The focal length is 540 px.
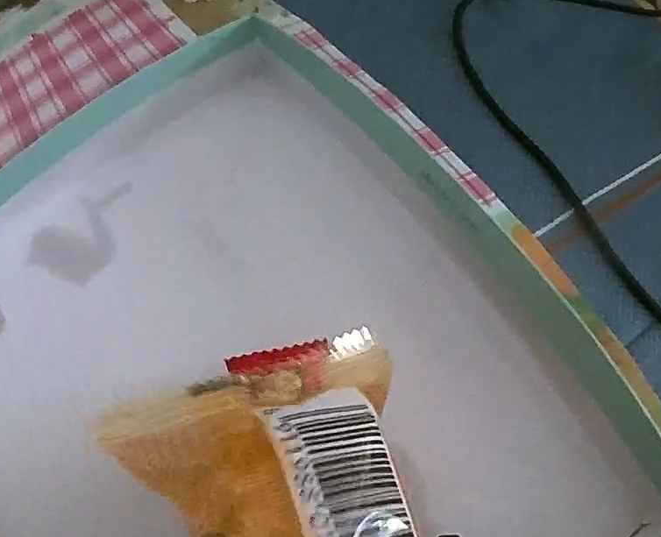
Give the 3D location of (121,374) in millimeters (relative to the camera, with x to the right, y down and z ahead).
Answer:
(-68, 32, 163)

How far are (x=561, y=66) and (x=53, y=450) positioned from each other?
0.25 meters

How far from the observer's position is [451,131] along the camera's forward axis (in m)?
0.20

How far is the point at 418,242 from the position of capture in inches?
6.79

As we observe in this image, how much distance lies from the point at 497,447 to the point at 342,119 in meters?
0.12

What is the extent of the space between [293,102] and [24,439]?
156mm

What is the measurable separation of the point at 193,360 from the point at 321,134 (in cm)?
9.3

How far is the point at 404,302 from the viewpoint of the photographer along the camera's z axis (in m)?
0.16

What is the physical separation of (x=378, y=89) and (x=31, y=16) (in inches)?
8.76

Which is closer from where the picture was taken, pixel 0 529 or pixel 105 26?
pixel 0 529

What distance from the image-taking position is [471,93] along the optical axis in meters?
0.21

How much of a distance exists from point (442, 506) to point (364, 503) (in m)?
0.06

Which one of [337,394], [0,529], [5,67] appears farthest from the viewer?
[5,67]

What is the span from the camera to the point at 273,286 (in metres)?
0.17

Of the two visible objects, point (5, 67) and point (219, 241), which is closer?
point (219, 241)

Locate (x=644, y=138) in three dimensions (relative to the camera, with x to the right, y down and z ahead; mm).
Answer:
(127, -61, 194)

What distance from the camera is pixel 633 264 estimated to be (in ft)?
0.55

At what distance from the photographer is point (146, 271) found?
0.18 meters

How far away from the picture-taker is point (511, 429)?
0.14m

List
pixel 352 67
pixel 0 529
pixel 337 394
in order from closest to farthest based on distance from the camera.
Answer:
pixel 337 394
pixel 0 529
pixel 352 67

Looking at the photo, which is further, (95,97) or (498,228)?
(95,97)

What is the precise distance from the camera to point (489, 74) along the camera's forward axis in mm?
211

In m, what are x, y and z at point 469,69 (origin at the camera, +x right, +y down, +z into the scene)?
(0.056, -0.085, 0.210)
